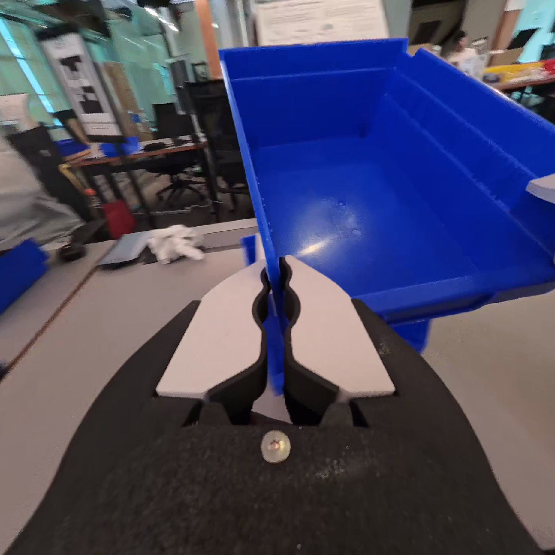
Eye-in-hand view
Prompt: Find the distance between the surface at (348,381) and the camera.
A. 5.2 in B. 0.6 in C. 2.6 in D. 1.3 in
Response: C

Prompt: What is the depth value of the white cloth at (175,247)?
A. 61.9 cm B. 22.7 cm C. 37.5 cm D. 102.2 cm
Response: A

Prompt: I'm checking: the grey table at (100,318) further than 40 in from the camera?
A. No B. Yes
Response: A

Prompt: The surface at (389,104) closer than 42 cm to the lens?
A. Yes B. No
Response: A

